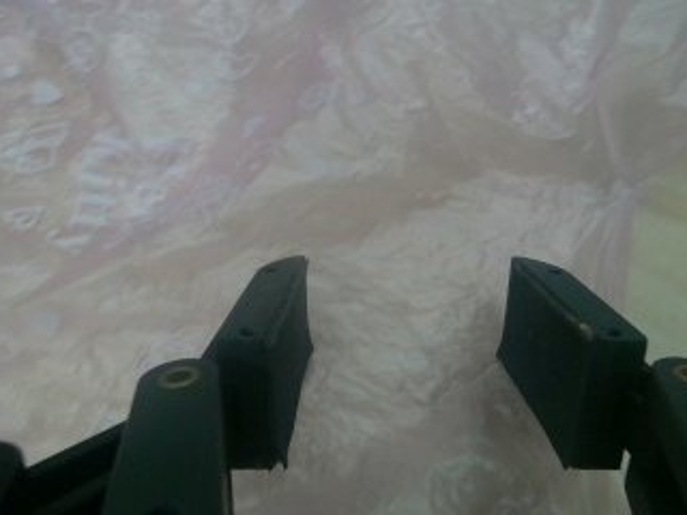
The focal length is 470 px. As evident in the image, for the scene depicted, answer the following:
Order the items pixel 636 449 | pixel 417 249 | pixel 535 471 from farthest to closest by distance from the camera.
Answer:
1. pixel 417 249
2. pixel 535 471
3. pixel 636 449

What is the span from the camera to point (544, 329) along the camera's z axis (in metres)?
0.080

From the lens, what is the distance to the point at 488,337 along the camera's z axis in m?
0.098

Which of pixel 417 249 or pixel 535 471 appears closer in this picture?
pixel 535 471

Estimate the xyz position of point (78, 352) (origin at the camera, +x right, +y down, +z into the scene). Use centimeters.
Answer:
(-6.3, 2.3, 11.4)

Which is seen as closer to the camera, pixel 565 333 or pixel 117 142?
pixel 565 333

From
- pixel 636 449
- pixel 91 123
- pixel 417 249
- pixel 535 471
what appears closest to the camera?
pixel 636 449

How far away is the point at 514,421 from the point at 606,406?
2.4 centimetres

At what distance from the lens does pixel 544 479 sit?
86mm

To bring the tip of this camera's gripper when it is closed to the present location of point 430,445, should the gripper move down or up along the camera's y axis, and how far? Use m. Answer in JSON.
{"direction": "down", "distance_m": 0.029}

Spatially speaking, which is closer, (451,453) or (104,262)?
(451,453)

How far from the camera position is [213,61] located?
0.452 ft

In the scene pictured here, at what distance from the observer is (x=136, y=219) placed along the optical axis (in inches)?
4.96

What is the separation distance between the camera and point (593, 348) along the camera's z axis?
6.7 cm

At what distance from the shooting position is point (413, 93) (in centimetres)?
14.2

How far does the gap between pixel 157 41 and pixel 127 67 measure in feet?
0.042

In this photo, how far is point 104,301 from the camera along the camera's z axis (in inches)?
4.69

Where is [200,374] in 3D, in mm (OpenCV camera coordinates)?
(-20, 16, 66)

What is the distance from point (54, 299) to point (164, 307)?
0.131 ft

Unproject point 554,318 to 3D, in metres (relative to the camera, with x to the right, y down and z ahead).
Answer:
(0.036, 0.010, 0.077)

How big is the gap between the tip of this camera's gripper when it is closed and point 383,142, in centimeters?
3.9

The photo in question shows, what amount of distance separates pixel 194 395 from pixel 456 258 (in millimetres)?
69

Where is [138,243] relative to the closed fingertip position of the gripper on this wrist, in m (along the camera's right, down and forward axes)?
(-0.067, -0.010, 0.012)

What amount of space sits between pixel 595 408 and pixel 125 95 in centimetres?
13.5

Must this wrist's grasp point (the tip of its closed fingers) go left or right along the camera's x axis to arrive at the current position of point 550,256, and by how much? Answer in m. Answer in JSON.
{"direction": "right", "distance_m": 0.037}

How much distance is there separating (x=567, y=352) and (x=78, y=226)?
4.72 inches

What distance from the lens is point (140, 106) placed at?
4.90 inches
